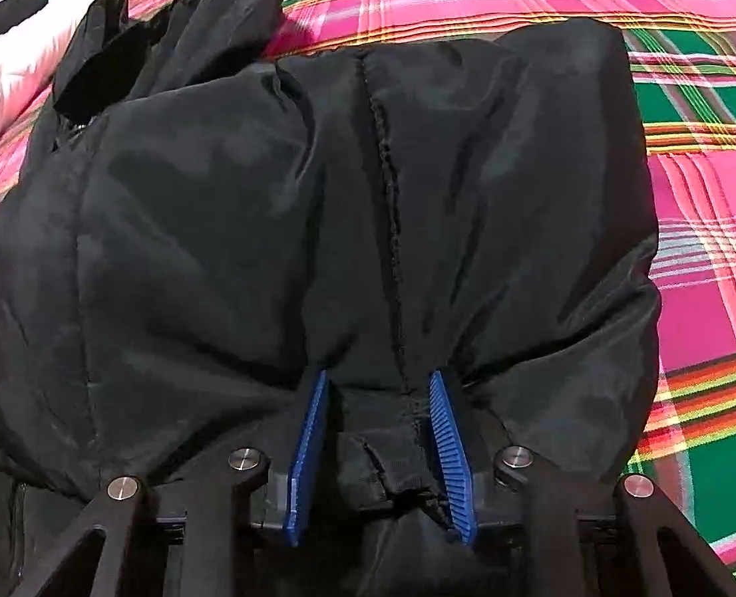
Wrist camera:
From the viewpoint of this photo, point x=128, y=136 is 12.1 cm away.
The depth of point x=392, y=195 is 12.2 cm.
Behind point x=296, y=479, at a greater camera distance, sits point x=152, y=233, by 4.5 cm.
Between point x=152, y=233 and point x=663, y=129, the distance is 23.2 cm.
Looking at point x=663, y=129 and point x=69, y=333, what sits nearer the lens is point x=69, y=333.
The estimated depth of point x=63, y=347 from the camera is 11.7 cm.
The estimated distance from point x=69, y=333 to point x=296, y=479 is 10.4 cm.
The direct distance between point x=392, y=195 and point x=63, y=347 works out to 12.6 cm.
